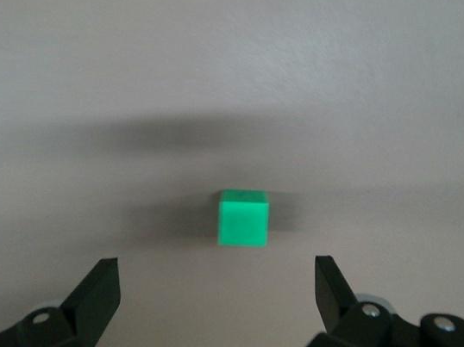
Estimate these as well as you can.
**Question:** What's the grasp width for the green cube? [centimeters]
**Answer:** 3.6 centimetres

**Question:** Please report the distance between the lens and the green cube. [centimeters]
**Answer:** 24.8 centimetres

